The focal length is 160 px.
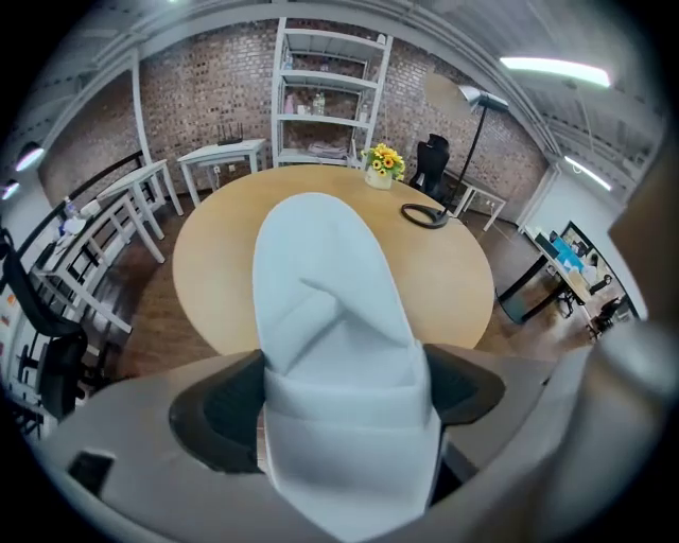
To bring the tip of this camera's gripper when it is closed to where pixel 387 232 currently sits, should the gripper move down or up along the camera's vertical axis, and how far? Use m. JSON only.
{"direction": "up", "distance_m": 0.163}

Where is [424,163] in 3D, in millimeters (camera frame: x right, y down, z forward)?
(1082, -1396, 1733)

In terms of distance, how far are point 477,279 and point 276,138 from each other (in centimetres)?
196.2

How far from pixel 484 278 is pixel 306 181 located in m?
0.746

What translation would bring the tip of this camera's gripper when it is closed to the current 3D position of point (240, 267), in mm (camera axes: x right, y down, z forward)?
(-216, -58, 186)

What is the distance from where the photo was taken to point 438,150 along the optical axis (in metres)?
1.469

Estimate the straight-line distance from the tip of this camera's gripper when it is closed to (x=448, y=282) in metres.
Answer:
0.349

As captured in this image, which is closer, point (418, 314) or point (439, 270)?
point (418, 314)

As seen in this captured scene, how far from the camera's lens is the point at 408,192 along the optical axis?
2.420 feet

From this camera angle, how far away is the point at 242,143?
1336 mm

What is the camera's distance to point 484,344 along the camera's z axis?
3.482ft

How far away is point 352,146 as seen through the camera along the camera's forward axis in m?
1.943

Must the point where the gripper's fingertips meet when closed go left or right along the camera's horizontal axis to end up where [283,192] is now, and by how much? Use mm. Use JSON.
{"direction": "left", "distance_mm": 222}

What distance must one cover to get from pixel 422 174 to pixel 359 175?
1681mm

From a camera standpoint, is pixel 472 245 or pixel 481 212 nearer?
pixel 472 245

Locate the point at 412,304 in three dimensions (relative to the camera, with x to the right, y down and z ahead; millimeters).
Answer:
(137, 68, 295)

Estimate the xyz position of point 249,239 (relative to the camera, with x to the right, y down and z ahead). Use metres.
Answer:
(-0.223, -0.076, 0.353)

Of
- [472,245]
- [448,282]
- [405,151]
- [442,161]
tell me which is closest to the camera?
[448,282]

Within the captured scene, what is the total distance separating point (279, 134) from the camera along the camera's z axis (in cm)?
169.3

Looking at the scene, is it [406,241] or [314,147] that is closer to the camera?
[406,241]

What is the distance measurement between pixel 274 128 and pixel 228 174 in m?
1.337

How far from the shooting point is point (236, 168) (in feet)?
6.359

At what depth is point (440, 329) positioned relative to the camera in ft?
0.872

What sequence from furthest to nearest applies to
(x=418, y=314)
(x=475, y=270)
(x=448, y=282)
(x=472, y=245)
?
(x=472, y=245)
(x=475, y=270)
(x=448, y=282)
(x=418, y=314)

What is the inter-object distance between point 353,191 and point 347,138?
81.07 inches

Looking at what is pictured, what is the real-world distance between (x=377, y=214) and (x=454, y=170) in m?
3.392

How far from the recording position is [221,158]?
3.886 ft
